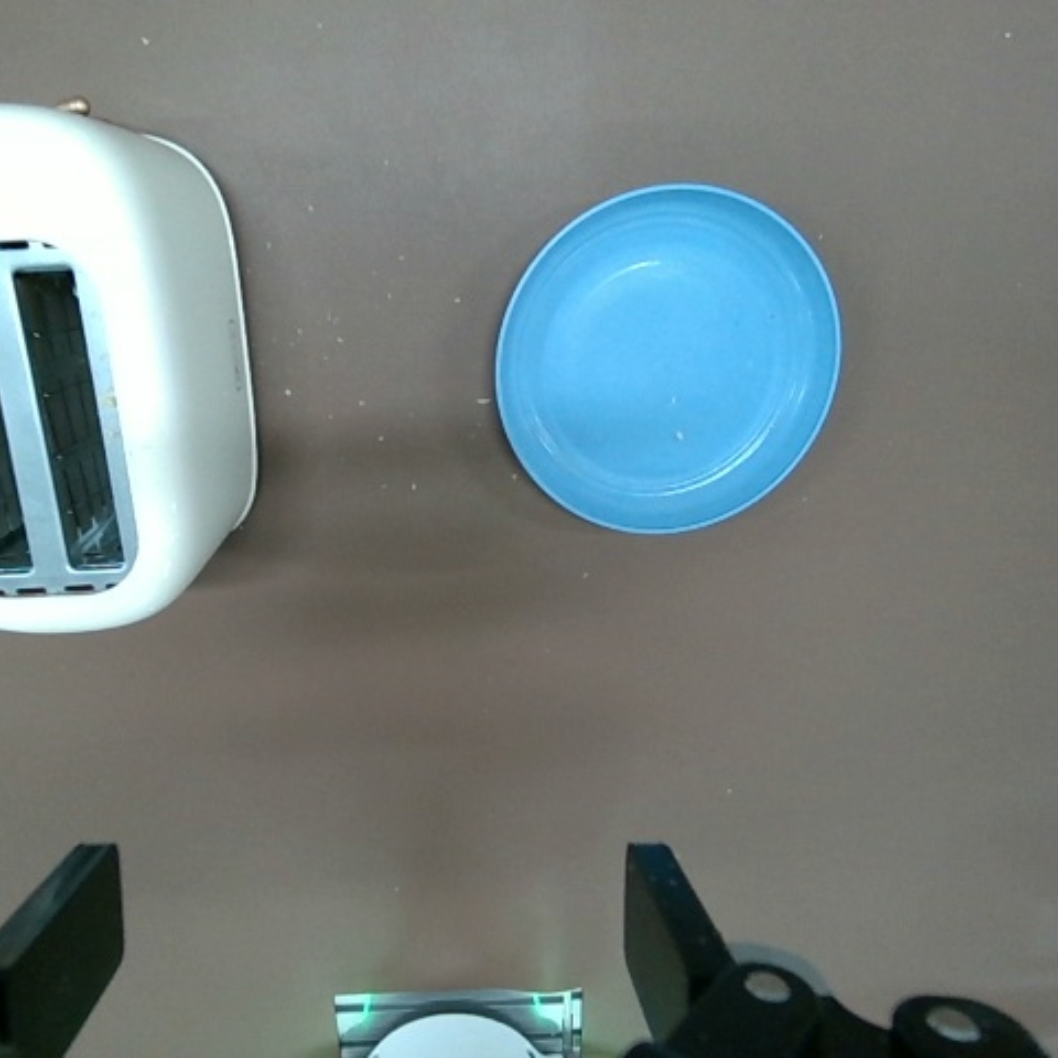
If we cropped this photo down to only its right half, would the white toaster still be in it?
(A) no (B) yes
A
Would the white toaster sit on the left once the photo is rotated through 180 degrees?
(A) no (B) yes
A
